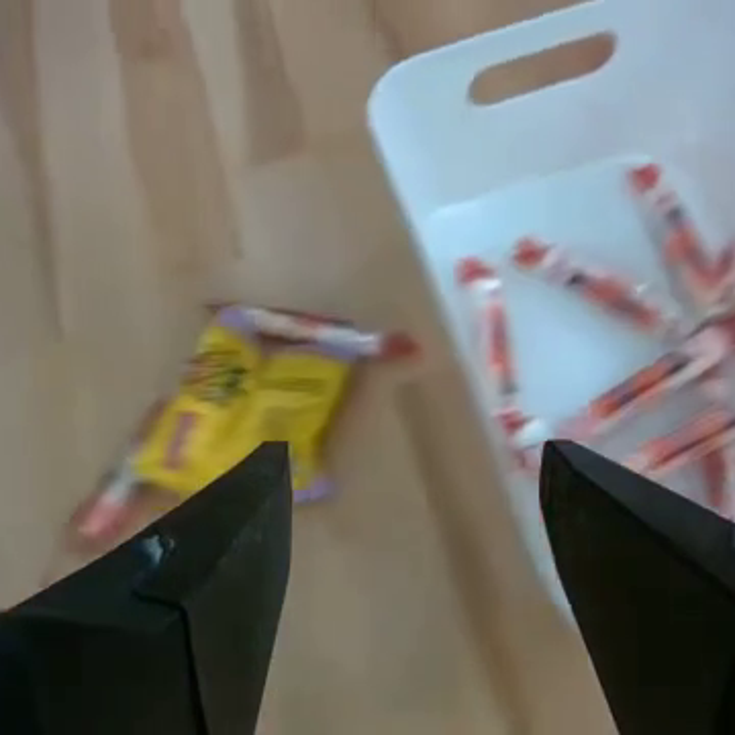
If we moved the white bin located at [505, 170] instead of the camera, which way sideways would it need to go to be horizontally centred in the photo? left
Would the red-and-white candy stick located at [542, 258] remain out of reach after the fingertips travel 100 mm straight toward it? Answer yes or no. yes
Picture the gripper moving 300 mm forward the way it points: would its fingertips end up past the white bin located at [505, 170]? Answer yes or no. yes
